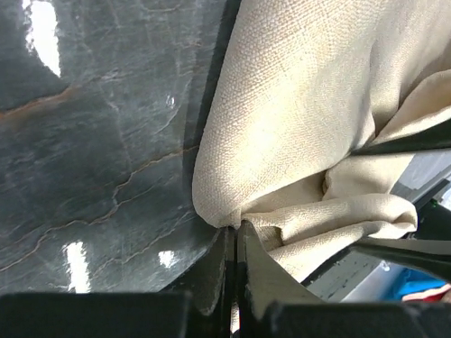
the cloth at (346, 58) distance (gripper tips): 0.082 m
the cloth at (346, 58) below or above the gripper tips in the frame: above
